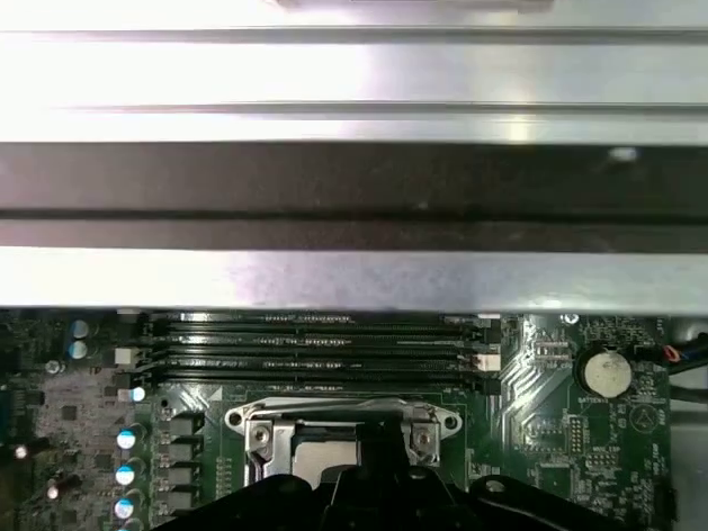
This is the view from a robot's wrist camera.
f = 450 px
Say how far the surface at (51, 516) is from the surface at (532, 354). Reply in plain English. They're about 0.223 meters apart.
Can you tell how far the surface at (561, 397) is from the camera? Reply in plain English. 0.194 meters, roughly.
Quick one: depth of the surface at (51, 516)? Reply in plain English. It's roughly 0.193 meters from the lens.
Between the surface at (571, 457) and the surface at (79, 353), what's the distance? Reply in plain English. Approximately 0.217 meters.
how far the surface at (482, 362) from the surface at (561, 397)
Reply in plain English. It's about 0.046 meters.
